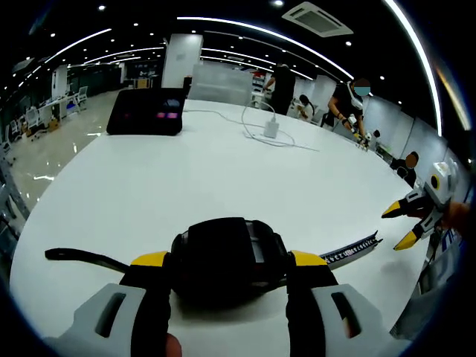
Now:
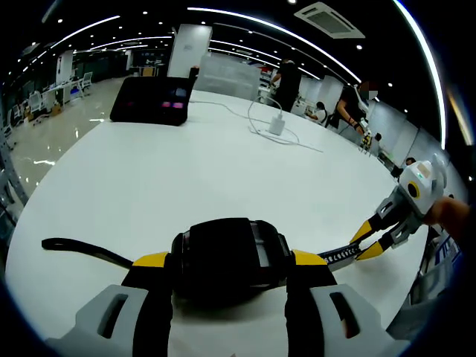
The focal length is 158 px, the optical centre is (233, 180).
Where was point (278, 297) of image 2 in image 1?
[279, 299]
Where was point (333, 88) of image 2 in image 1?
[326, 87]
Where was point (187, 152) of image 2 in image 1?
[183, 161]
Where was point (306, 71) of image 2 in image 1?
[298, 72]
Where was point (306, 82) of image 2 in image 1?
[300, 83]
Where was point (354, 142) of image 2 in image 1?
[350, 139]
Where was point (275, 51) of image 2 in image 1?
[266, 55]
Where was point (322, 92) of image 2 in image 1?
[316, 92]
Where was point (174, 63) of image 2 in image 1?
[167, 74]
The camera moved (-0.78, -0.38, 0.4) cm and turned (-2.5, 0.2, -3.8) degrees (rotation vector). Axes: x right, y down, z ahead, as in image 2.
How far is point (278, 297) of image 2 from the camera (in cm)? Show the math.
Match in image 1: (279, 299)
Lens distortion: too large to triangulate
Depth: about 13.0 cm
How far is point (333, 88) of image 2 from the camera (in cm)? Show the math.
Match in image 1: (326, 87)
Lens distortion: too large to triangulate
Depth: about 444.4 cm
